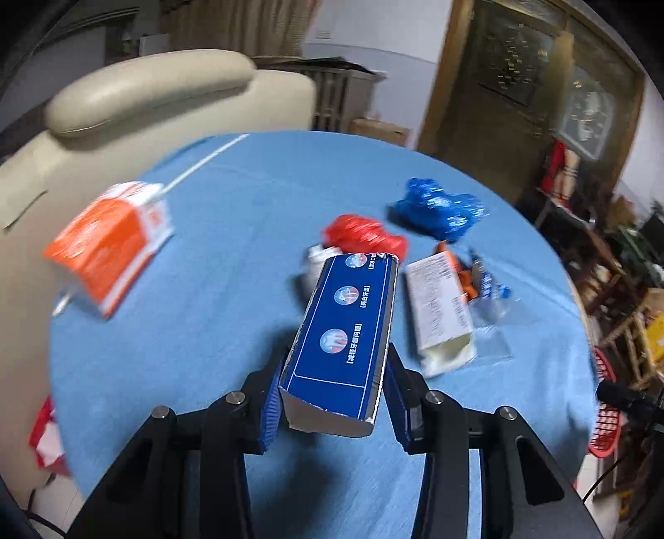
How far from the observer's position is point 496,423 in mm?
60

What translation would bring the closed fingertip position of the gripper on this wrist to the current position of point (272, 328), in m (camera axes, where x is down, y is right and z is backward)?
(0.001, -0.048, -0.072)

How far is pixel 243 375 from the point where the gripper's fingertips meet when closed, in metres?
0.082

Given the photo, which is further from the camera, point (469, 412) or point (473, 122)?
point (473, 122)

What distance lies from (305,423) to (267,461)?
0.073 meters

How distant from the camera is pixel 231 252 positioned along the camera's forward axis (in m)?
0.255

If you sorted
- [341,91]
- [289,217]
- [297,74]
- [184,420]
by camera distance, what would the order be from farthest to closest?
[341,91], [297,74], [289,217], [184,420]

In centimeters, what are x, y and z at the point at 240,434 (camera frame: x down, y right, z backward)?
(4.5, -2.7, -6.4)

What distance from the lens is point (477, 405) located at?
0.174 m

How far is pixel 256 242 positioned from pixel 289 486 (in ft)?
0.775

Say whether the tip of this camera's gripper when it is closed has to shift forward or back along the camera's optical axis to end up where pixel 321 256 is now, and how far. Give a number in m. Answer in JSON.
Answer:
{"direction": "forward", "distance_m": 0.075}

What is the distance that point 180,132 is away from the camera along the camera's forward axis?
41.1 cm

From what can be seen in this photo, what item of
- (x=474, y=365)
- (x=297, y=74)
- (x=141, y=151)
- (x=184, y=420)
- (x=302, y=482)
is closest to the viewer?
(x=184, y=420)

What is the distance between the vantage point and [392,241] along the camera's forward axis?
0.755 feet

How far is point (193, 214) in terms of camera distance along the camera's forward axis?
294 millimetres

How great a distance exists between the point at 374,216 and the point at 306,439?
0.288 m

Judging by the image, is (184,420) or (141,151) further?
(141,151)

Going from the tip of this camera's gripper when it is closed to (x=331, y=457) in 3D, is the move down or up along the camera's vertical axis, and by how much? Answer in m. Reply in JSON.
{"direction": "down", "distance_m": 0.079}

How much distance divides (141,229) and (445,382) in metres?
0.315

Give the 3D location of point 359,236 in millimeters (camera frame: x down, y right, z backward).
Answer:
(-43, 25, -222)

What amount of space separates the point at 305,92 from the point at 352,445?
38.27 inches

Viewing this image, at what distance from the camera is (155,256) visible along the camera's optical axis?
0.236m

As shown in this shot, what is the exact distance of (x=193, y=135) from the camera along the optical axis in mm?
450

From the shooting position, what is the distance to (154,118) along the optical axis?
1.087 ft

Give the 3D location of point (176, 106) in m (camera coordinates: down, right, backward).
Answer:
(-0.375, -0.324, -0.362)

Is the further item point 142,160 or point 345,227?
point 142,160

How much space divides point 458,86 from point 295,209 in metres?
2.503
